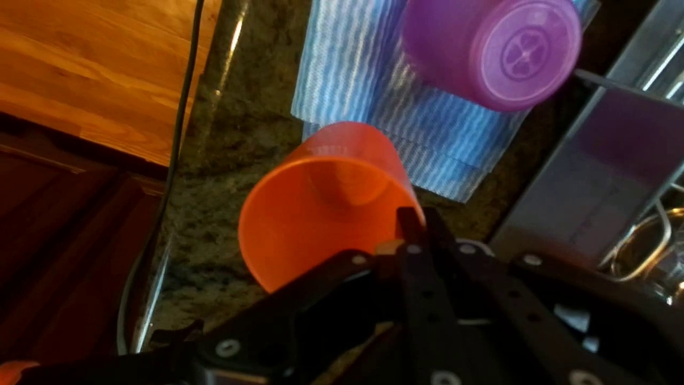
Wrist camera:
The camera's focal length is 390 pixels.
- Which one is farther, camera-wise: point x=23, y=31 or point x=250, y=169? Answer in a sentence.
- Comparing point x=23, y=31 with point x=250, y=169, the object at greater depth is point x=23, y=31.
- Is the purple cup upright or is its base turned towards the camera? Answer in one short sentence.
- The purple cup has its base turned towards the camera.
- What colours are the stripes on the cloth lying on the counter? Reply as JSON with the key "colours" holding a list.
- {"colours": ["blue", "white"]}
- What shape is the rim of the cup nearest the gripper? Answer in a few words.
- Round, like a circle
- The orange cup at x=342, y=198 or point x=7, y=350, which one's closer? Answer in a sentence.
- Between point x=7, y=350 and the orange cup at x=342, y=198, the one closer to the camera is the orange cup at x=342, y=198.
